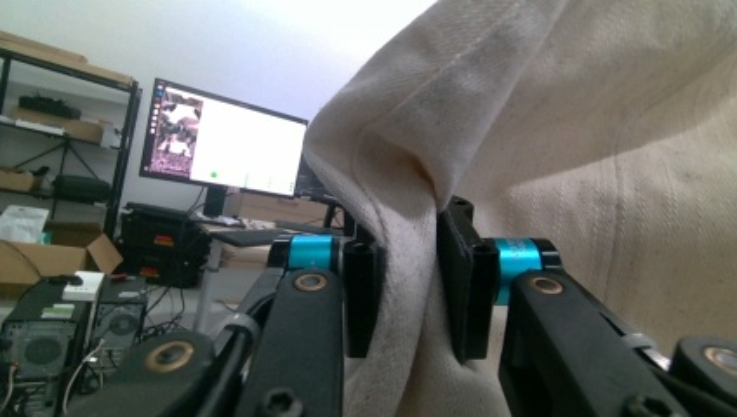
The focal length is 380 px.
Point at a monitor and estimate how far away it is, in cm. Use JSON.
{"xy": [221, 143], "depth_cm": 150.3}
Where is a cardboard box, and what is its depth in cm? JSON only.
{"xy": [80, 251], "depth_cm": 190.1}
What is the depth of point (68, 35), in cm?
227.3
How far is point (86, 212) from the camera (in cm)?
234.6
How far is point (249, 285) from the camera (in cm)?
170.2
